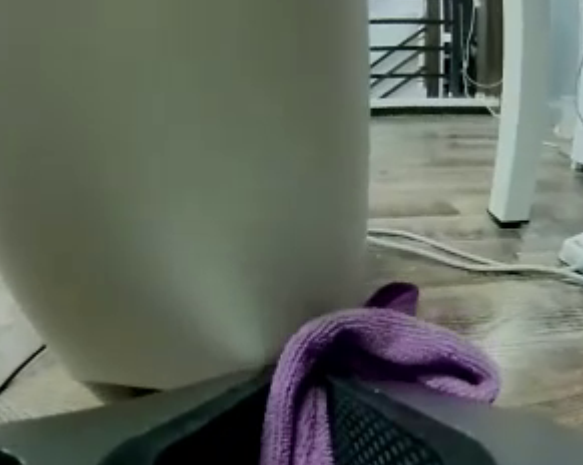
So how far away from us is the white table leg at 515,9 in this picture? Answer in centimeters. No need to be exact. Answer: 29 cm.
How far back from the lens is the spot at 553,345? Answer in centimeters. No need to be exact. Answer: 22 cm.
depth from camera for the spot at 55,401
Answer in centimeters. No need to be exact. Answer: 22 cm.
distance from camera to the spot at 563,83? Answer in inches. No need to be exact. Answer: 103 in.
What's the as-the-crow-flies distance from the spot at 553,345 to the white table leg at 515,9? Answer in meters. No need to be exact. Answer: 0.42 m.
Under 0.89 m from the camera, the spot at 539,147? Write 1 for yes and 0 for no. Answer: 1
